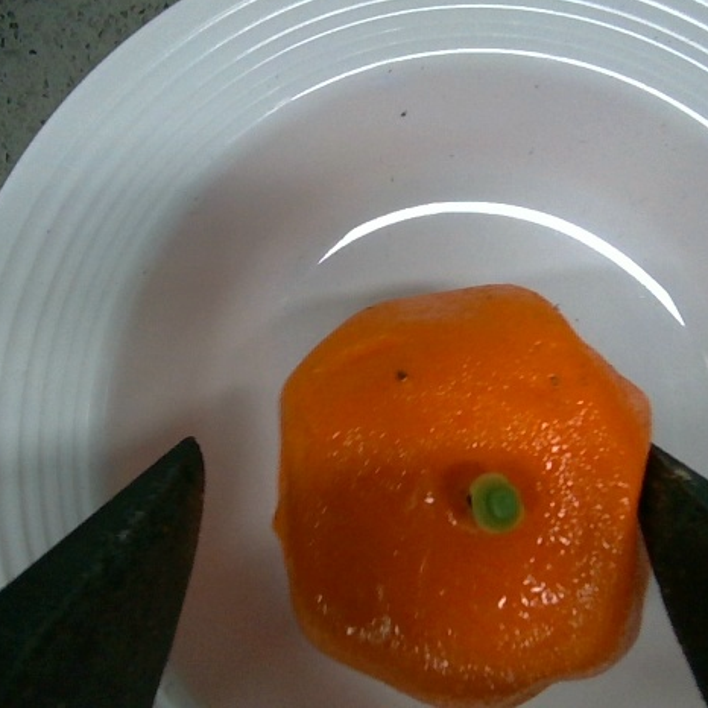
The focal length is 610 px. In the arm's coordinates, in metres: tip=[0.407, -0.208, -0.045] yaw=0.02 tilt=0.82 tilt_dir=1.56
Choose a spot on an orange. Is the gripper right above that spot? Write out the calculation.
Orange: pixel (464, 497)
Going straight down, the gripper lands at: (417, 462)
Error right in the image ≈ 0.005 m
Error up in the image ≈ -0.006 m
Image right, in the arm's axes = (cos(yaw), sin(yaw)) = (cos(0.02), sin(0.02)) = (1.000, 0.020)
Image up, in the arm's axes = (-sin(yaw), cos(yaw)) = (-0.020, 1.000)
Move = error right × image right + error up × image up = 0.005 × (1.000, 0.020) + (-0.006) × (-0.020, 1.000) = (0.005, -0.006) m
Target = tip + move = (0.407, -0.208) + (0.005, -0.006) = (0.412, -0.214) m
Distance to move = √(0.005² + (-0.006)²) = 0.008 m
Lined up (within 0.02 m)? 0.008 < 0.02, so yes
